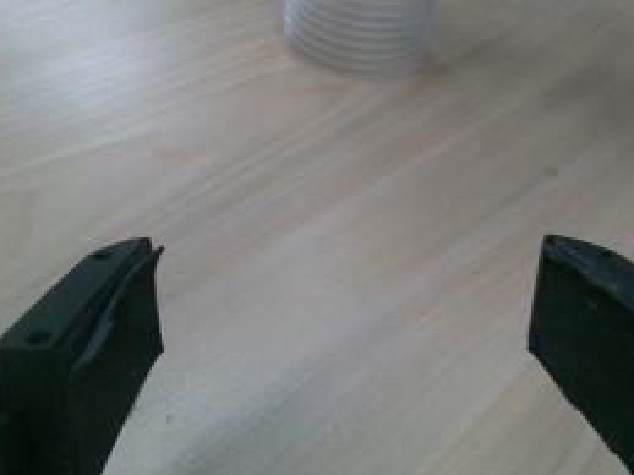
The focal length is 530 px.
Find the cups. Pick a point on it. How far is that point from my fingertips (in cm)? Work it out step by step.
Where the fingertips would meet: at (339, 270), depth ≈ 11.4 cm
Cups: at (368, 3), depth ≈ 21.8 cm
Ahead = object depth − fingertip depth = 21.8 − 11.4 = 10.4 cm
Right of the fingertips ≈ 2.1 cm
Down from the fingertips ≈ -10.3 cm
Total distance = √(ahead² + right² + down²) = √(10.4² + 2.1² + (-10.3)²) = 14.8 cm
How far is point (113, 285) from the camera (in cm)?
8.3
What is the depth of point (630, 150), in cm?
23.3
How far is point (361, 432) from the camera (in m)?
0.14
